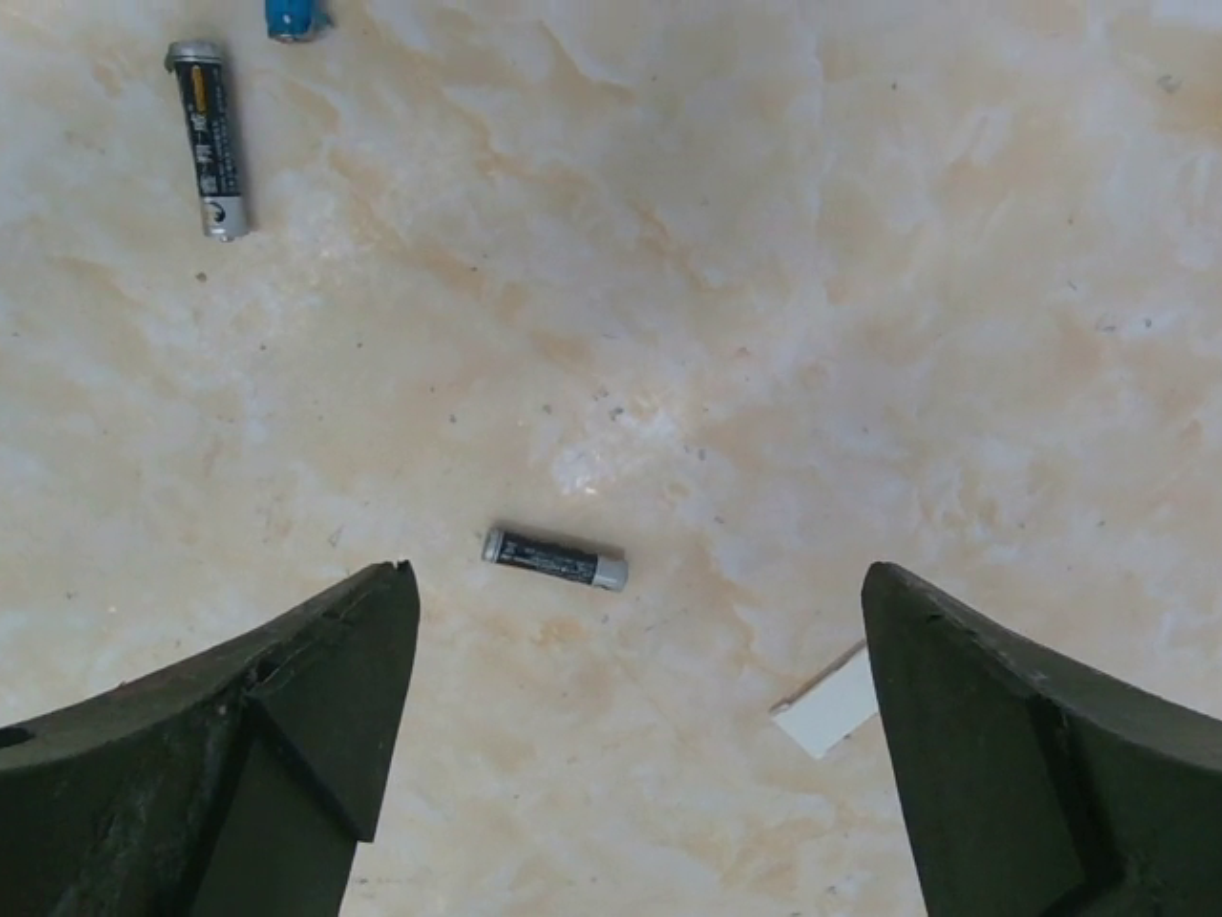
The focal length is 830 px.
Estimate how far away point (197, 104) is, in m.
0.18
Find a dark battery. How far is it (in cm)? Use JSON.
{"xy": [522, 553], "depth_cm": 24.1}
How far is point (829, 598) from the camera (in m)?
0.27
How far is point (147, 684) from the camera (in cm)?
9.0
